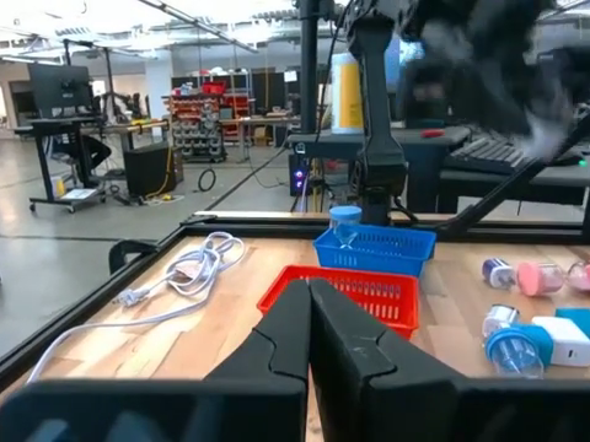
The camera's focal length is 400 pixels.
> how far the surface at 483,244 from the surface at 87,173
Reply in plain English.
Measured in 3D, the distance from the surface at 483,244 to the surface at 87,173 is 4.32 m.
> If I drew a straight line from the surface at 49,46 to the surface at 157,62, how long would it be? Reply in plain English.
From the surface at 49,46 to the surface at 157,62 it is 1.30 m.
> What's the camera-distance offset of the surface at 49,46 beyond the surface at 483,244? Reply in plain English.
With the surface at 483,244 set to zero depth, the surface at 49,46 sits at 4.00 m.
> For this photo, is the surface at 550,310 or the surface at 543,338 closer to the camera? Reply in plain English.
Between the surface at 550,310 and the surface at 543,338, the one that comes first in depth is the surface at 543,338.
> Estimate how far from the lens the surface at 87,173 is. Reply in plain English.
From where the picture was taken, the surface at 87,173 is about 4.14 m away.
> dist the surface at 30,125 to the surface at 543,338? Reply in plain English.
A string stretched from the surface at 30,125 to the surface at 543,338 would measure 4.00 m.
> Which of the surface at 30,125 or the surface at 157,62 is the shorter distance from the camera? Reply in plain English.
Of the surface at 157,62 and the surface at 30,125, the one nearer the lens is the surface at 30,125.
